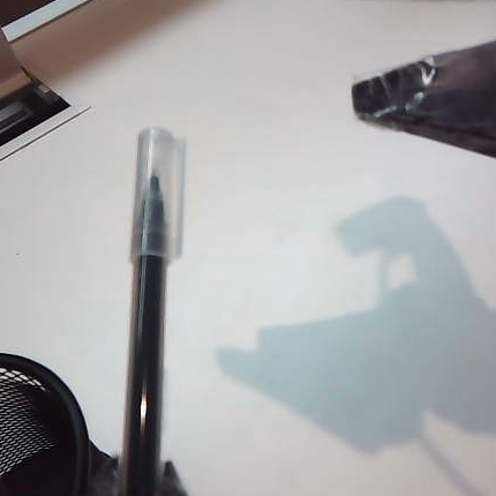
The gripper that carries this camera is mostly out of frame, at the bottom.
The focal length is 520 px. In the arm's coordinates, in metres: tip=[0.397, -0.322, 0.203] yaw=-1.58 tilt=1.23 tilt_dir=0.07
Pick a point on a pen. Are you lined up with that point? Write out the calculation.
Pen: pixel (148, 342)
Spot straight below the gripper: (142, 488)
Gap right in the image ~ 0.001 m
Gap up in the image ~ 0.028 m
Image right, in the arm's axes = (cos(yaw), sin(yaw)) = (cos(-1.58), sin(-1.58)) = (-0.009, -1.000)
Image up, in the arm's axes = (-sin(yaw), cos(yaw)) = (1.000, -0.009)
Move = gap right * image right + gap up * image up = 0.001 * (-0.009, -1.000) + 0.028 * (1.000, -0.009) = (0.028, -0.001) m
New position = tip + move = (0.397, -0.322) + (0.028, -0.001) = (0.425, -0.323) m
Distance to move = sqrt(0.028**2 + (-0.001)**2) = 0.028 m
Lined up (within 0.02 m)? 0.028 >= 0.02, so no
